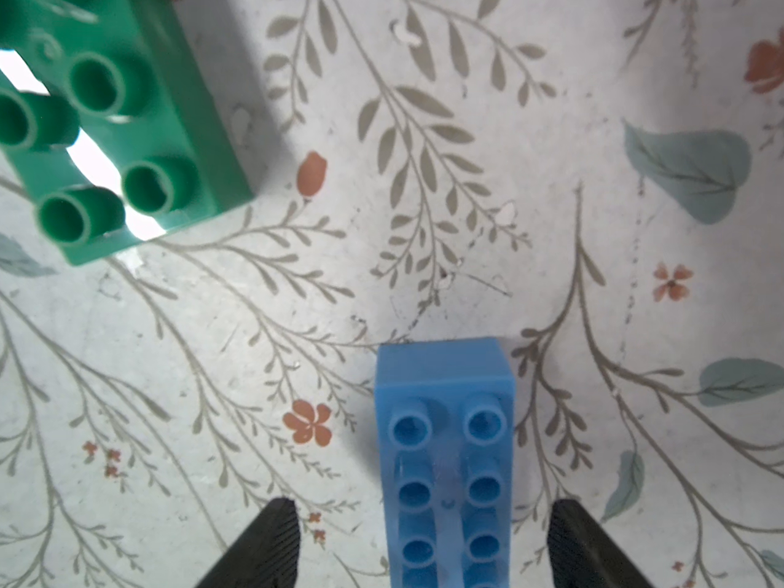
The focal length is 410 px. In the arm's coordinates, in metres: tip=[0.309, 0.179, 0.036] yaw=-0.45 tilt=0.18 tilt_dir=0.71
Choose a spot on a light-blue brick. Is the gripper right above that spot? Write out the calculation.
Light-blue brick: at (443, 471)
Going straight down, the gripper lands at: (424, 517)
Gap right in the picture ≈ 0.005 m
Gap up in the picture ≈ 0.011 m
Picture right, in the arm's axes = (cos(yaw), sin(yaw)) = (cos(-0.45), sin(-0.45)) = (0.900, -0.435)
Picture up, in the arm's axes = (-sin(yaw), cos(yaw)) = (0.435, 0.900)
Move = gap right × picture right + gap up × picture up = 0.005 × (0.900, -0.435) + 0.011 × (0.435, 0.900) = (0.009, 0.008) m
New position = tip + move = (0.309, 0.179) + (0.009, 0.008) = (0.318, 0.187) m
Distance to move = √(0.009² + 0.008²) = 0.012 m
Lined up (within 0.02 m)? 0.012 < 0.02, so yes
